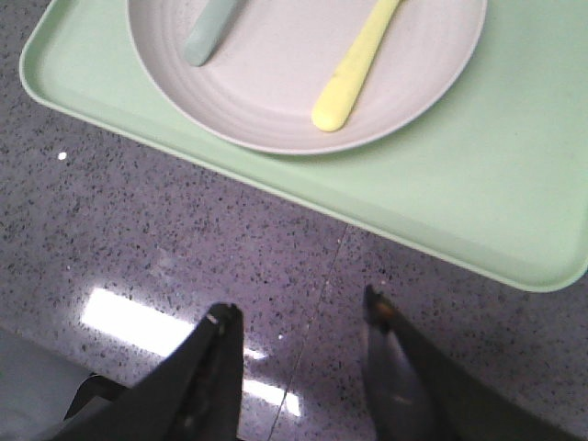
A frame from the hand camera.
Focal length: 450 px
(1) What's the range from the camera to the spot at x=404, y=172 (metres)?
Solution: Approx. 0.280 m
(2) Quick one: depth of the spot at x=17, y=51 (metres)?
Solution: Approx. 0.318 m
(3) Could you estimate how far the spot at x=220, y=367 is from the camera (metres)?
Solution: Approx. 0.090 m
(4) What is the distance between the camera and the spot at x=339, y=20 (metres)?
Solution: Approx. 0.309 m
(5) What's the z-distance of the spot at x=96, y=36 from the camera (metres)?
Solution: Approx. 0.315 m
